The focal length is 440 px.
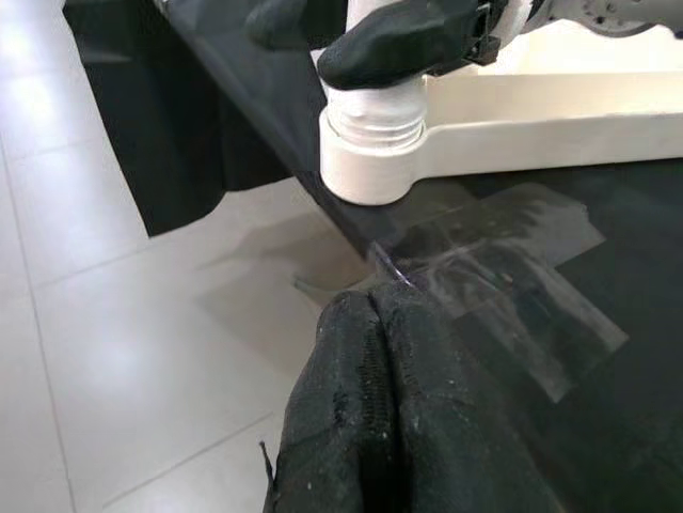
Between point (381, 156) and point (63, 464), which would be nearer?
point (381, 156)

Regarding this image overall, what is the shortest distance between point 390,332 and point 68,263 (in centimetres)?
104.1

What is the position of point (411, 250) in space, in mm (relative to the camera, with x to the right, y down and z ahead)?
(33, -7, 229)

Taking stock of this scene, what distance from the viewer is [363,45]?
155 mm

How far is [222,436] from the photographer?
29.63 inches

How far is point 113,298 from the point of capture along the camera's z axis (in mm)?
872

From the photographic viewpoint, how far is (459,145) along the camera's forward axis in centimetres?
23.8

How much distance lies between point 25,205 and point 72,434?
23.48 inches

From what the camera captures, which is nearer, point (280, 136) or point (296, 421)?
point (296, 421)

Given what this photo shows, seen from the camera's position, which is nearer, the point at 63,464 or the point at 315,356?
the point at 315,356

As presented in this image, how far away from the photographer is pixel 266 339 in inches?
33.48

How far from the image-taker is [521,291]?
21.9cm

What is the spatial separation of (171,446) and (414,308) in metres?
0.790

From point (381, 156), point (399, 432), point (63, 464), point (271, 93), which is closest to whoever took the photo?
point (399, 432)

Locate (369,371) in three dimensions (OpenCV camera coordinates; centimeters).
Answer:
(0.3, 1.7, 6.7)

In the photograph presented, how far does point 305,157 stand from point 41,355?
800 mm

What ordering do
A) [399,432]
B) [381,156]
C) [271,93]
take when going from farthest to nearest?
1. [271,93]
2. [381,156]
3. [399,432]

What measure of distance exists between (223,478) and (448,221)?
0.666m

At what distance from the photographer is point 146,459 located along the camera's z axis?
0.719 m

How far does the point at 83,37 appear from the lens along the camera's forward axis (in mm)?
547

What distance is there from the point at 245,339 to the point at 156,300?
0.207 m

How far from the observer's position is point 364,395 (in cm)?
6.3

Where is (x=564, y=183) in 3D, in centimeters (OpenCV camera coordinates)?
(13.6, -5.1, 27.0)
